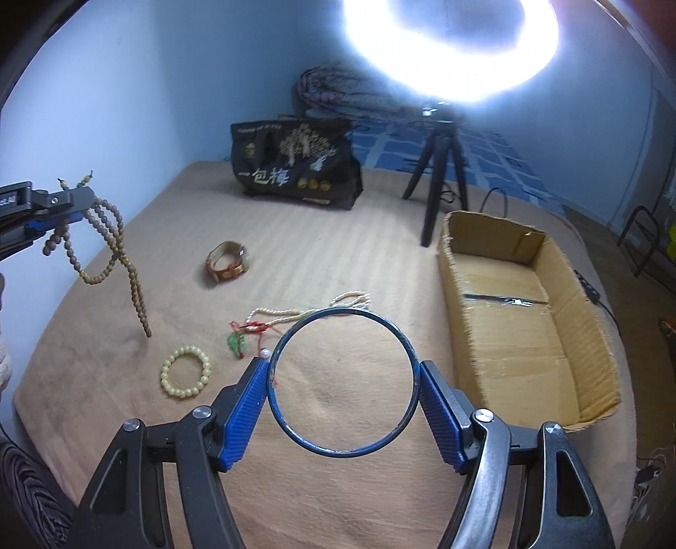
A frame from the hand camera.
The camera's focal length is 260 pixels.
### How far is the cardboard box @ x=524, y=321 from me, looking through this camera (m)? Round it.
0.25 m.

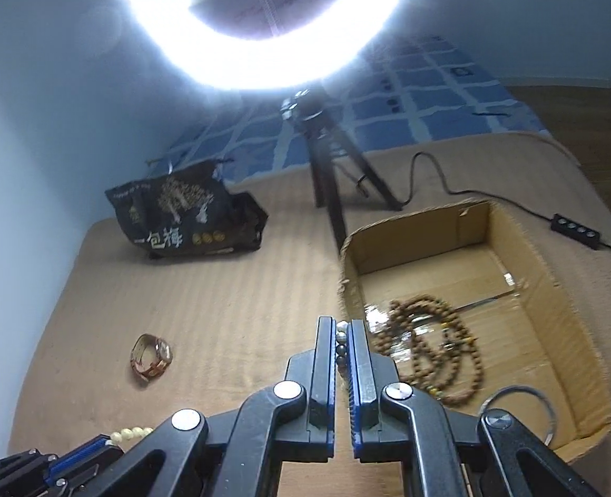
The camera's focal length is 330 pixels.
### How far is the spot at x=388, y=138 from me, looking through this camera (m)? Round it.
0.57 m.

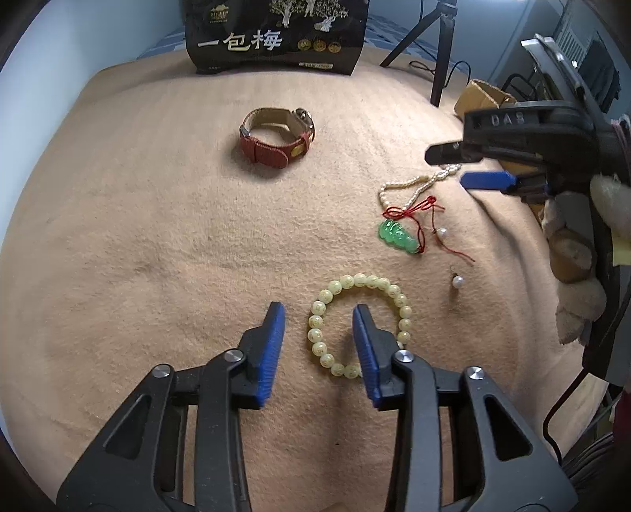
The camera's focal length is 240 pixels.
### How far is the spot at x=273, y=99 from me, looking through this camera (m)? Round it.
0.22 m.

